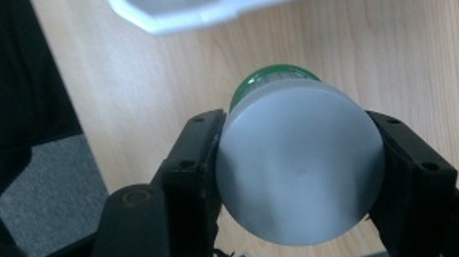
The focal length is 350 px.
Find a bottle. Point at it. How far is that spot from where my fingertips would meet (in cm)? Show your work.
Where the fingertips would meet: at (284, 143), depth: about 11.2 cm
Bottle: at (295, 179), depth: about 8.4 cm
Ahead = object depth - fingertip depth = 8.4 - 11.2 = -2.8 cm
Right of the fingertips: about 0.0 cm
Down from the fingertips: about 0.7 cm
Distance = sqrt(ahead^2 + right^2 + down^2) = sqrt((-2.8)^2 + 0.0^2 + 0.7^2) = 2.9 cm
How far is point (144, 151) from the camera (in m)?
0.30
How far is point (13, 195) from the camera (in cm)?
93.8
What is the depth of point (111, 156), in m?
0.30
